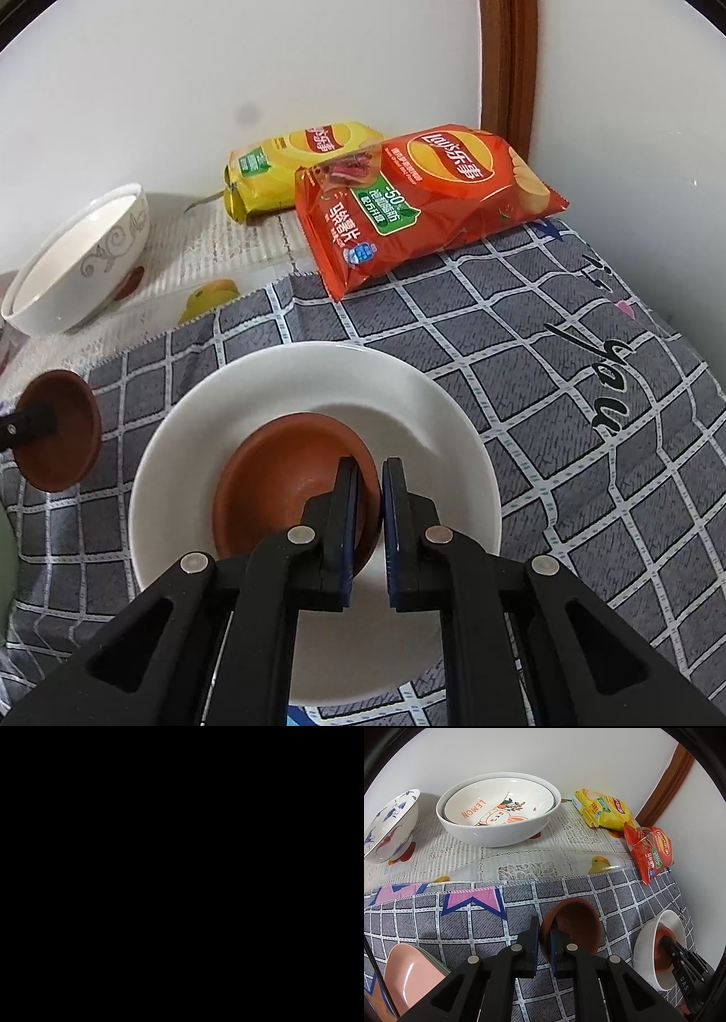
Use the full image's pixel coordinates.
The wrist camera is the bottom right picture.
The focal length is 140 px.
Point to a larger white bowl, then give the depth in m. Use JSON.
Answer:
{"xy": [495, 834], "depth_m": 0.145}

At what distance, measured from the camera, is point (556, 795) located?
0.192m

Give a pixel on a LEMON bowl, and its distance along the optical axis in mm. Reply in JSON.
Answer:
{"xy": [500, 800], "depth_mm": 236}

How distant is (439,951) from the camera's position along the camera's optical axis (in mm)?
115

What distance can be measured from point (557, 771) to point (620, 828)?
0.202m

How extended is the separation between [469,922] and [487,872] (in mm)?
67

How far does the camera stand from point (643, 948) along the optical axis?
0.128 meters

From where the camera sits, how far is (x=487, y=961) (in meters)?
0.069

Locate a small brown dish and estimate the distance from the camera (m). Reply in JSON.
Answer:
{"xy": [576, 925], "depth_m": 0.136}

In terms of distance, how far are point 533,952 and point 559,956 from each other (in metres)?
0.015

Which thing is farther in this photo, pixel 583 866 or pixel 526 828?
pixel 583 866

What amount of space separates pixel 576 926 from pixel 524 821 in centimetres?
12.3

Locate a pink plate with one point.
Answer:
(407, 974)

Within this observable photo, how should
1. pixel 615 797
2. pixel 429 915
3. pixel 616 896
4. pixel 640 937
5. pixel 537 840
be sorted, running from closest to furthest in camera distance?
pixel 429 915, pixel 640 937, pixel 616 896, pixel 537 840, pixel 615 797

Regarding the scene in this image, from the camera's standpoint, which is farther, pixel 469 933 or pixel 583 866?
pixel 583 866

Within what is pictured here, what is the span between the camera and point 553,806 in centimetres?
17.7

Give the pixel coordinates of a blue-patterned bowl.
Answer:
[389, 827]

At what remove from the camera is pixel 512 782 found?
0.221 metres

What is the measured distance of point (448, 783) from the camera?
7.30 inches

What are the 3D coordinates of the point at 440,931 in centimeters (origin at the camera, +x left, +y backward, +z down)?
(11.9, -12.4, 5.4)

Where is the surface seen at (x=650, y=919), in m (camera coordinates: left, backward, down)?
(-0.195, -0.191, 0.062)

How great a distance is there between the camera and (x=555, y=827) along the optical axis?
24.6 centimetres
